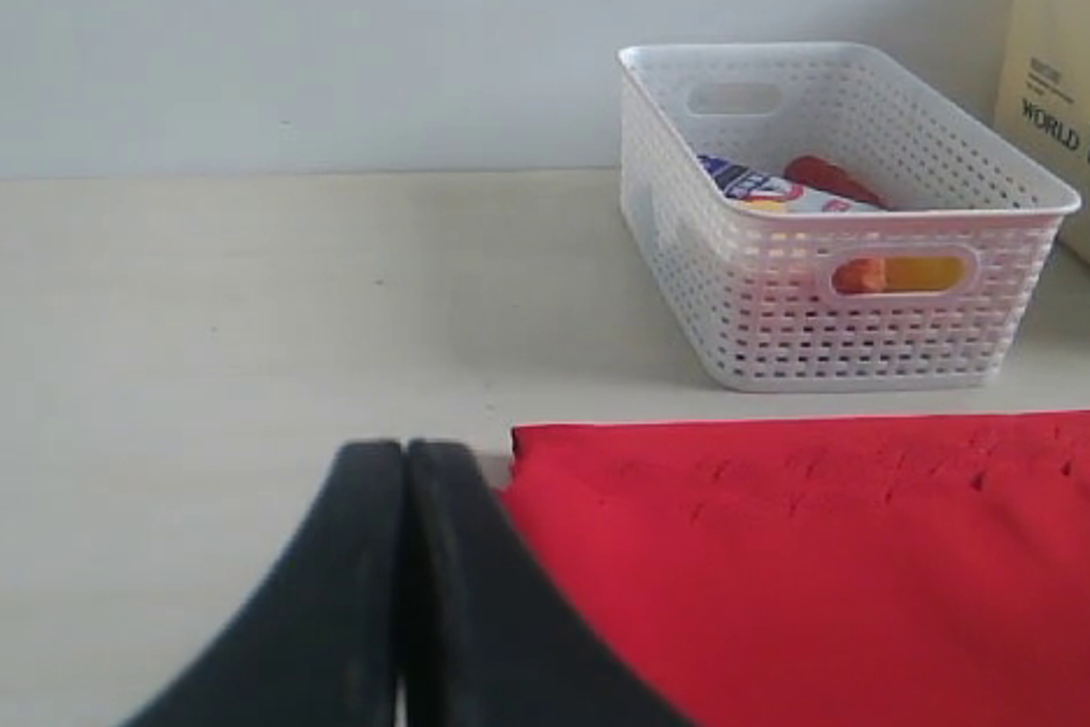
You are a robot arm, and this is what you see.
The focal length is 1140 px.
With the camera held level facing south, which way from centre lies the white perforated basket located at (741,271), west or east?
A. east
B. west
B.
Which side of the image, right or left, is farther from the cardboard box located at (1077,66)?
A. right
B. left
B.
